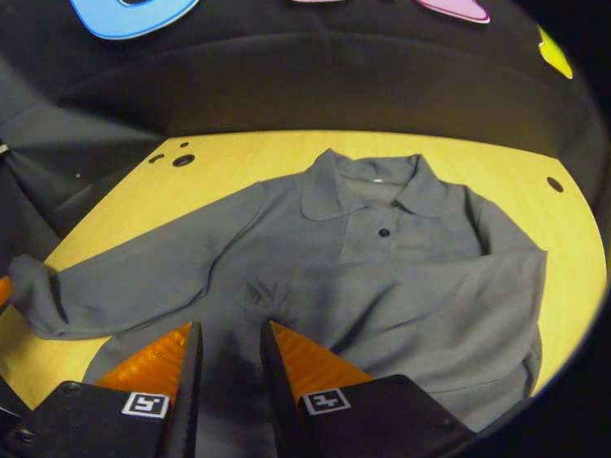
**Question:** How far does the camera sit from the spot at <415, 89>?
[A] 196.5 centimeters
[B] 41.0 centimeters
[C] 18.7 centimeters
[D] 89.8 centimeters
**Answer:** [B] 41.0 centimeters

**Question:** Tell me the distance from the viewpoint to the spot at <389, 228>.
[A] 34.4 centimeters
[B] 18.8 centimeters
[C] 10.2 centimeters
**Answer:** [A] 34.4 centimeters

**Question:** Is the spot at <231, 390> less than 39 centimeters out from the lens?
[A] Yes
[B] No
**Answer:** [A] Yes

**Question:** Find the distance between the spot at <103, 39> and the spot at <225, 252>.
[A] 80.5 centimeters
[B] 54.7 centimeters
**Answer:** [B] 54.7 centimeters

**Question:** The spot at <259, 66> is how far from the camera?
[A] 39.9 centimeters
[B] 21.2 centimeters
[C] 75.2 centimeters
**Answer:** [A] 39.9 centimeters

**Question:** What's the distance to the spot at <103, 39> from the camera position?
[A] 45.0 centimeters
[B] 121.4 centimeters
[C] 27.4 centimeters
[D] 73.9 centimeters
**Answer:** [C] 27.4 centimeters

